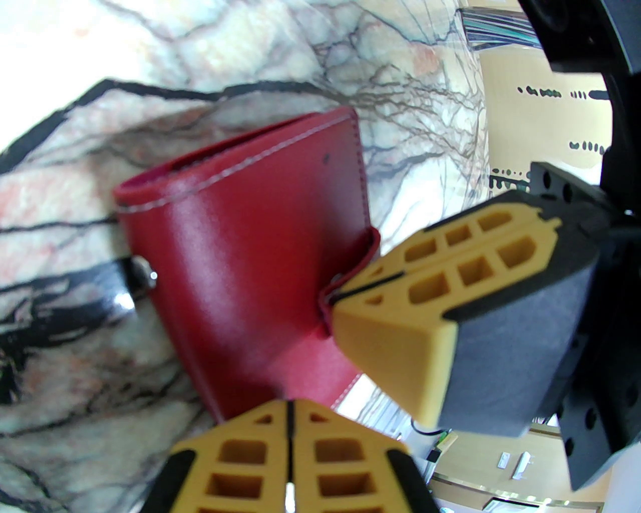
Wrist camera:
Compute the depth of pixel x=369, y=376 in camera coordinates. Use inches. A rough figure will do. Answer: approx. 3 in
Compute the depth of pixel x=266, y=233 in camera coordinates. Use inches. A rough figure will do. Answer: approx. 3 in
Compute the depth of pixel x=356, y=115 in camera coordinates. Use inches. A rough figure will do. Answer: approx. 4 in
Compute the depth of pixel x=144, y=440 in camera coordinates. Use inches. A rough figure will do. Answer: approx. 3 in
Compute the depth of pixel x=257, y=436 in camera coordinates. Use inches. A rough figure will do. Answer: approx. 3 in
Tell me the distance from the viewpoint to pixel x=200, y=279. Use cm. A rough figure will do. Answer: approx. 6 cm
